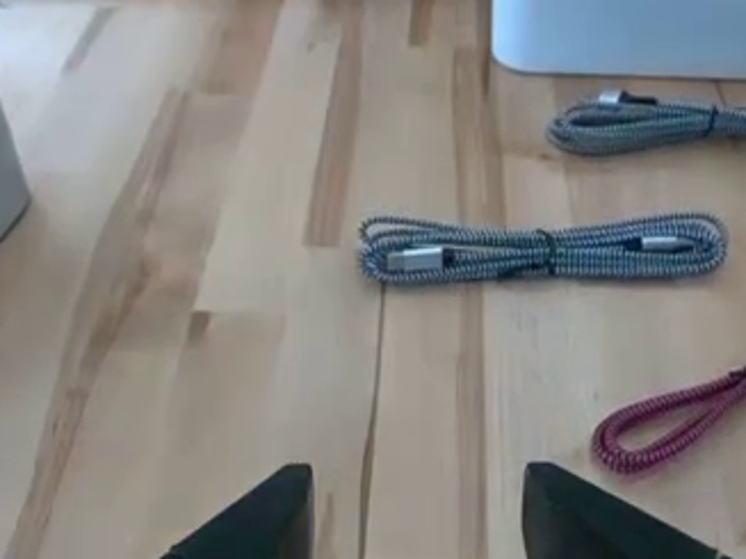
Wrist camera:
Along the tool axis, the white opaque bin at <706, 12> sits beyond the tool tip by 34.9 centimeters.
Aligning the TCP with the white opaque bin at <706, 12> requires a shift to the right.
